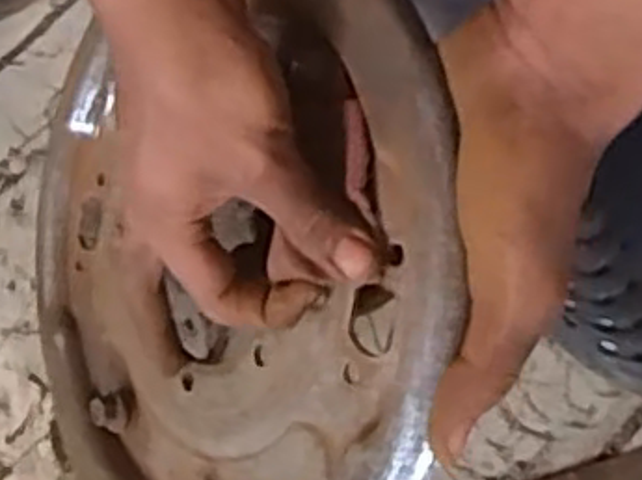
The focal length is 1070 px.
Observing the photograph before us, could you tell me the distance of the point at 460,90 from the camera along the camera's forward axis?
368mm

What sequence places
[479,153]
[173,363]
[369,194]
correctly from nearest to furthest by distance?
1. [479,153]
2. [369,194]
3. [173,363]

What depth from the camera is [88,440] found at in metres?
0.525

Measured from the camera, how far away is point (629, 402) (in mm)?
618

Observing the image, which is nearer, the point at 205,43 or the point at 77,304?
the point at 205,43

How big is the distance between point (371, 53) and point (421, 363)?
111mm

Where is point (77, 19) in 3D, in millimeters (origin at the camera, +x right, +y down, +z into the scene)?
(-142, -128, 617)

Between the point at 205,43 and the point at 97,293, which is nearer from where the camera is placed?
the point at 205,43

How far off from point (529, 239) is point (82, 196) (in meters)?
0.301

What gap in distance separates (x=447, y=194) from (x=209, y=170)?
3.33 inches

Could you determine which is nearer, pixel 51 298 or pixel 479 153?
pixel 479 153

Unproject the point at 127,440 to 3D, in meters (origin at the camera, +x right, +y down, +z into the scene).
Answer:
(-0.095, 0.098, 0.521)

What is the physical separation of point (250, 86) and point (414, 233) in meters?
0.076

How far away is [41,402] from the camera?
58.5cm

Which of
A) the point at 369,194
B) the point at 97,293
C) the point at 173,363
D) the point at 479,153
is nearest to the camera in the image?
the point at 479,153

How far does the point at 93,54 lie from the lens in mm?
539

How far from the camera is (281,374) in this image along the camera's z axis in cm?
43.8

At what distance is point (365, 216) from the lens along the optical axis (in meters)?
0.397

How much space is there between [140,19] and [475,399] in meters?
0.168

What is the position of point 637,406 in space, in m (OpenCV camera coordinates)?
(0.178, 0.094, 0.617)

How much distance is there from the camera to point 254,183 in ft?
1.258

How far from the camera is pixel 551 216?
0.339 m

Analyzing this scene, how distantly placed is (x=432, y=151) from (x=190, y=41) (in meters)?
0.090
